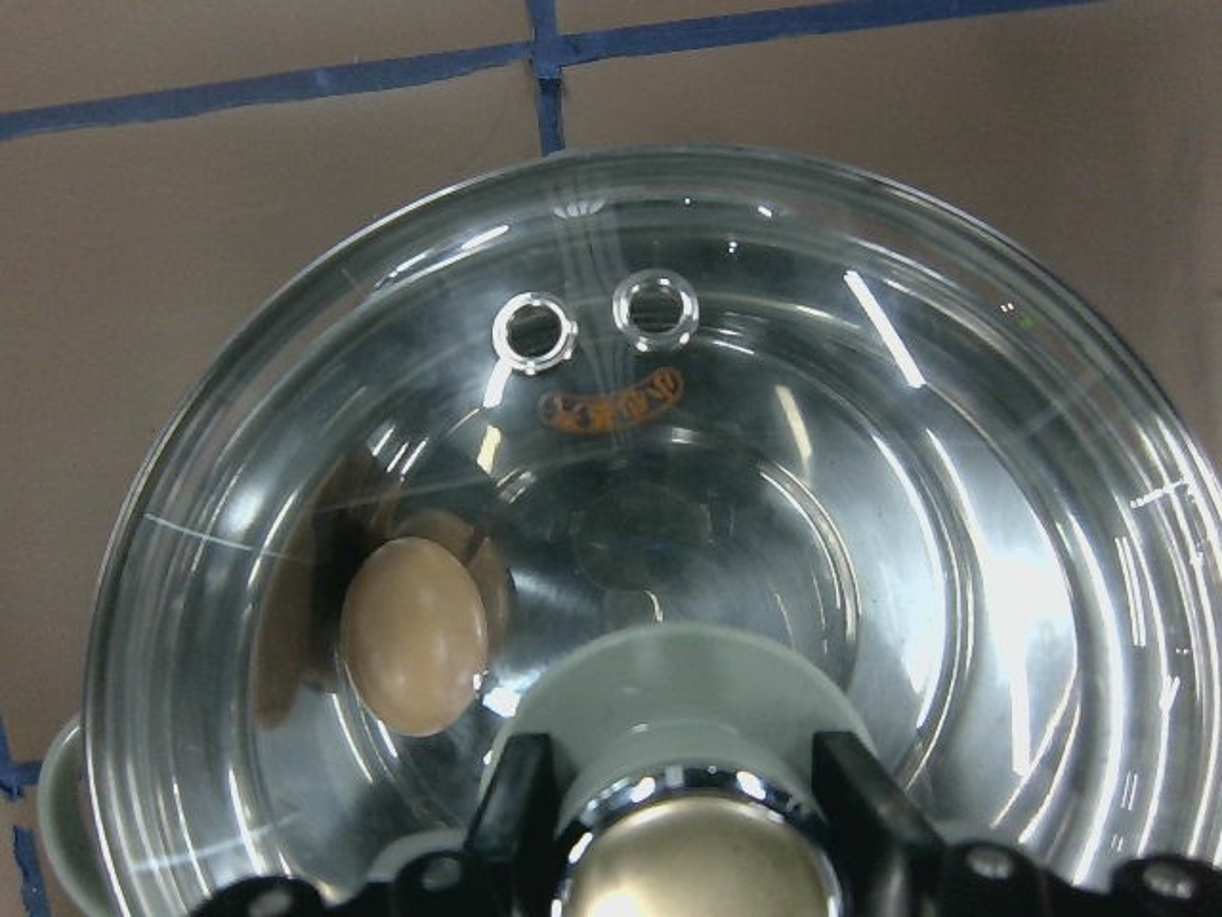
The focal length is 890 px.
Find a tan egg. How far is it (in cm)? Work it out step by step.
Position in the image: (413, 631)
Edge pixels: (414, 537), (414, 734)
Size in the image = 734 - 537 = 197 px
True size: about 5.6 cm
Depth = focal length * true size / size in the image = 890 * 5.6 / 197 = 25.3 cm
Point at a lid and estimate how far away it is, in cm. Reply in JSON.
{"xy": [760, 392], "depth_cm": 25.5}
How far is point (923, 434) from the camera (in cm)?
23.6
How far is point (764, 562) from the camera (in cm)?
28.5
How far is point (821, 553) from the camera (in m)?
0.280
